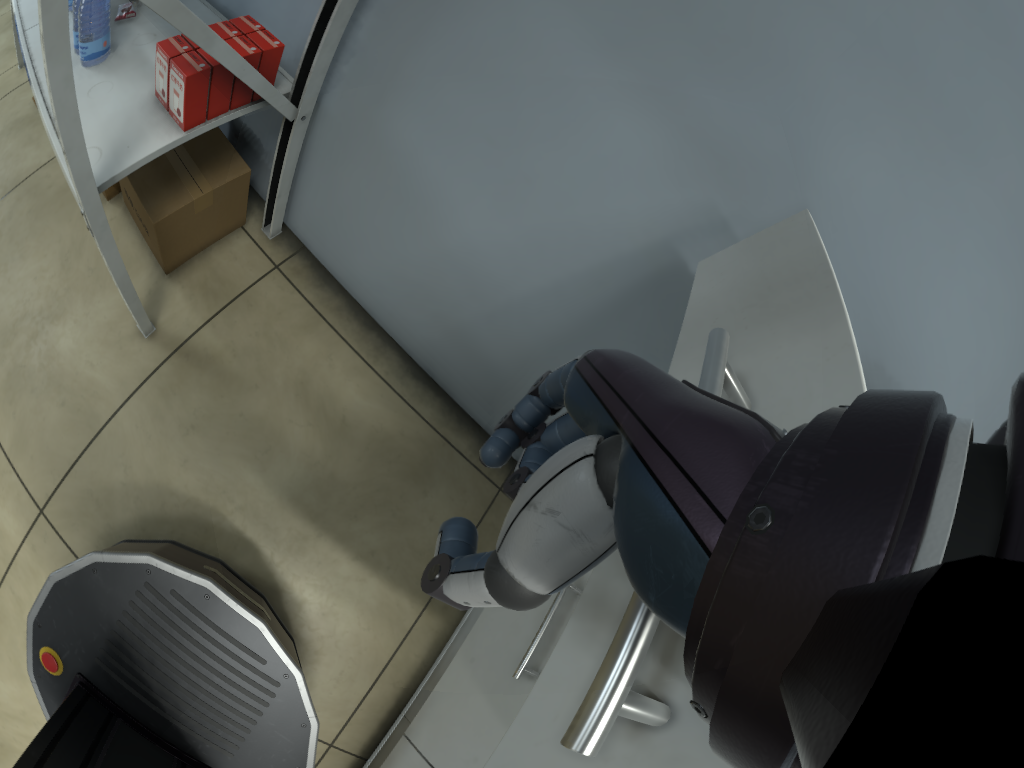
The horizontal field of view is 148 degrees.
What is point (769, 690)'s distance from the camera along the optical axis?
0.082ft

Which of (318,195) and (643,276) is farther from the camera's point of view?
(318,195)

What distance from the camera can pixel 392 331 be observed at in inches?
36.46

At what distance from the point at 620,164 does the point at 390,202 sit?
417 mm

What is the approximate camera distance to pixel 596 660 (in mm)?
141

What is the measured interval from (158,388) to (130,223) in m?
0.437

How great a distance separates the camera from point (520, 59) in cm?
36.9

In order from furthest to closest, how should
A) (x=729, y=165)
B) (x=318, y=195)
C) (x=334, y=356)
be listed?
(x=334, y=356) > (x=318, y=195) > (x=729, y=165)

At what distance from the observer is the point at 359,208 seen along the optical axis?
26.85 inches

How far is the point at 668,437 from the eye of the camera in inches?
2.56

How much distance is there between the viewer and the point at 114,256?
0.350m

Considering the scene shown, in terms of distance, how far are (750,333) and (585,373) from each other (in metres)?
0.195

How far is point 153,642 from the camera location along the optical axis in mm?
306

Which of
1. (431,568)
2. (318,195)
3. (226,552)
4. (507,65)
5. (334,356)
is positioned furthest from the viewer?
(334,356)

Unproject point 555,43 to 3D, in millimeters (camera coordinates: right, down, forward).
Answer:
(50, -395, 337)

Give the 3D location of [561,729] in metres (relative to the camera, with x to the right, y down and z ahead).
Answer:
(0.021, 0.145, 0.120)

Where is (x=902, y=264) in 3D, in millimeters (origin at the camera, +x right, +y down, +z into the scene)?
(466, -143, 291)

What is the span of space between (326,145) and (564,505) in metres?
0.796

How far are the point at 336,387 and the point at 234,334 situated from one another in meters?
0.269

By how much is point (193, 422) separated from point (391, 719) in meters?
0.795

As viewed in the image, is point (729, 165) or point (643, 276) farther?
point (643, 276)

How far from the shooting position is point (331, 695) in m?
0.609

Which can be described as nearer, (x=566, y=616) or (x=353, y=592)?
(x=566, y=616)
